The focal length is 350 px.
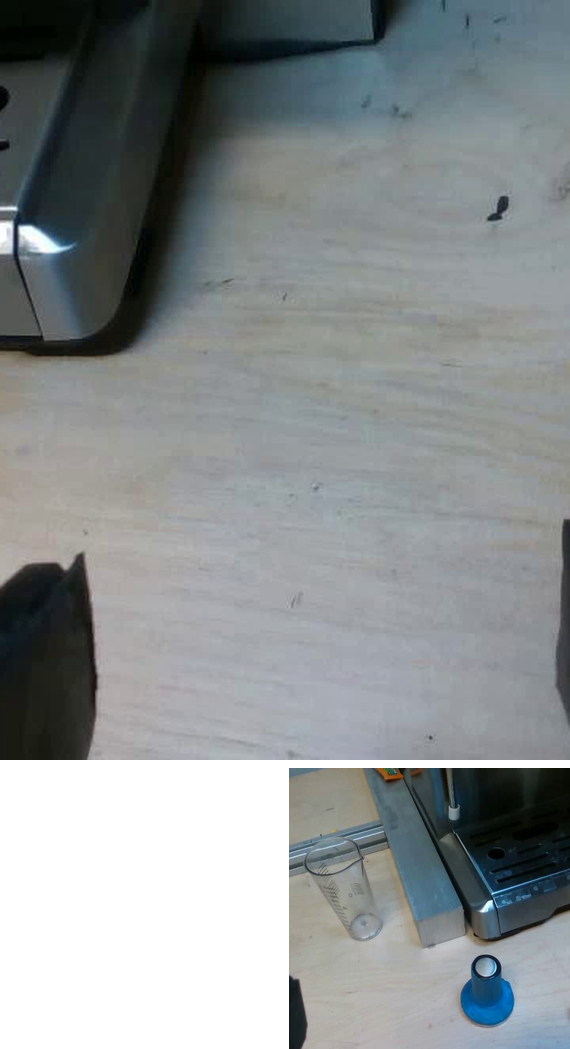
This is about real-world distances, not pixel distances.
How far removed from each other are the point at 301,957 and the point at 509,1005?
0.24m

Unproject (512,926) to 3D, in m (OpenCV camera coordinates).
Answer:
(0.088, 0.020, 0.373)

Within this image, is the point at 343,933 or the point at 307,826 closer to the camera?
the point at 343,933

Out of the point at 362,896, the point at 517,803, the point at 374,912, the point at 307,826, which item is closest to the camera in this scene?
the point at 362,896

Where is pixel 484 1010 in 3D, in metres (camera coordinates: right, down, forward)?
(0.050, 0.092, 0.317)

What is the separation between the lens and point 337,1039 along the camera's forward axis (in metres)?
0.34

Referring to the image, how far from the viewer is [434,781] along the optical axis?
387 mm

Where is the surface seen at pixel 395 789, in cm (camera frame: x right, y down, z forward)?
(-4.8, -17.0, 51.6)

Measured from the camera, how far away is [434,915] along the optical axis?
36.0cm

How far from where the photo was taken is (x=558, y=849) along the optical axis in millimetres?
387

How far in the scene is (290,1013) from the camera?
0.11 m

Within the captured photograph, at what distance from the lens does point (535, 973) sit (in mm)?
355

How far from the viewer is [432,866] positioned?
404mm

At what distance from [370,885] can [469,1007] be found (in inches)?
8.80

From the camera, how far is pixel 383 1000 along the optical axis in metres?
0.36

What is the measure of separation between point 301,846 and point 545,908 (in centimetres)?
33.8

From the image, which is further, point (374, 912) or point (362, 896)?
point (374, 912)

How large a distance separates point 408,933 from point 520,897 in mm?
135

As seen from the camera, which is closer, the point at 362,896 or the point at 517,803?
the point at 362,896

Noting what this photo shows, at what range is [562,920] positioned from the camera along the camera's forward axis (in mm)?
393

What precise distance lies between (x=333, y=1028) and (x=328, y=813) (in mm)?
371

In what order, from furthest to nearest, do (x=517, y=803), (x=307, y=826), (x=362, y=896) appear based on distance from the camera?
(x=307, y=826), (x=517, y=803), (x=362, y=896)

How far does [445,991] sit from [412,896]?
10.4 cm
